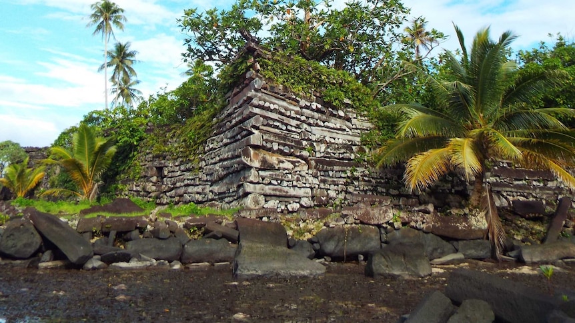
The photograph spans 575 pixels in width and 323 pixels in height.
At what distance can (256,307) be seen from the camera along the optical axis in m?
5.30

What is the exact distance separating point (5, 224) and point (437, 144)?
10057 mm

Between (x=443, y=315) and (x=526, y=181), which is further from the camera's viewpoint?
(x=526, y=181)

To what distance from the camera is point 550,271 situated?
204 inches

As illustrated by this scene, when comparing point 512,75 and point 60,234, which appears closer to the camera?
point 60,234

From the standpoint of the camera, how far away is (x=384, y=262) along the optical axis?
25.3ft

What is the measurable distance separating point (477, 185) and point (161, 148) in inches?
390

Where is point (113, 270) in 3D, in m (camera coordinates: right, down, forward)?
(-3.08, 1.93, 7.46)

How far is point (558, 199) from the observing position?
1366 cm

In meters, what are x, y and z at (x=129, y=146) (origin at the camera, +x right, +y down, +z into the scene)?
(-6.10, -0.57, 16.30)

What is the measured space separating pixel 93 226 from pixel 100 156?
312 inches

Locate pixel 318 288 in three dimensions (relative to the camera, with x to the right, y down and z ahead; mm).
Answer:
(484, 1990, 6578)

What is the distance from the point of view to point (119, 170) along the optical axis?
16.3 meters

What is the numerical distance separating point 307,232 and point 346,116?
3.89 meters

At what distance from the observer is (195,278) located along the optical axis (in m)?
7.12

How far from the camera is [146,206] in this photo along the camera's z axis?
13.1m

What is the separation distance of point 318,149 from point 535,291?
703 centimetres

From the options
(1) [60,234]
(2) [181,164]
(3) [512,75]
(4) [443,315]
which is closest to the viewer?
(4) [443,315]

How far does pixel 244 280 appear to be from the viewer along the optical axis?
278 inches

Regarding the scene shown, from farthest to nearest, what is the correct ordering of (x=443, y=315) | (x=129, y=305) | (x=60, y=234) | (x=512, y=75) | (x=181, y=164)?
(x=181, y=164) → (x=512, y=75) → (x=60, y=234) → (x=129, y=305) → (x=443, y=315)

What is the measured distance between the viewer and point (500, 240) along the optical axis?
1047 cm

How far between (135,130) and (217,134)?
5.77 m

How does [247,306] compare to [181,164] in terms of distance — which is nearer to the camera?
[247,306]
